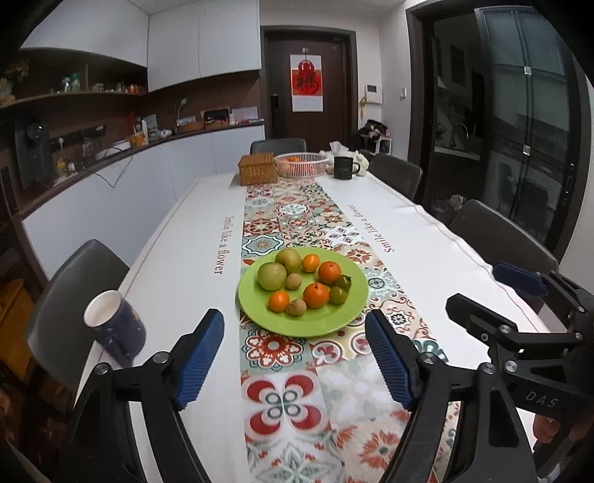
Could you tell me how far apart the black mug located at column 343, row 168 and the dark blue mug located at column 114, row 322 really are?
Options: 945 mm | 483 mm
945 mm

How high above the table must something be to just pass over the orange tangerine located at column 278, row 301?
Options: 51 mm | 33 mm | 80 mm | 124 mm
33 mm

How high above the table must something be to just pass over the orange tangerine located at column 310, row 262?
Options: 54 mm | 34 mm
34 mm

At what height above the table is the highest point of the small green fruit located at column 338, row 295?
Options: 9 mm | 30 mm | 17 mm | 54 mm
30 mm

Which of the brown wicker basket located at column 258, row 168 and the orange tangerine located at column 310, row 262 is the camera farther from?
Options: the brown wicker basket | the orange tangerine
the brown wicker basket

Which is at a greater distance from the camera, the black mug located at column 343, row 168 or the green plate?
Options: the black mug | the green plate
the black mug

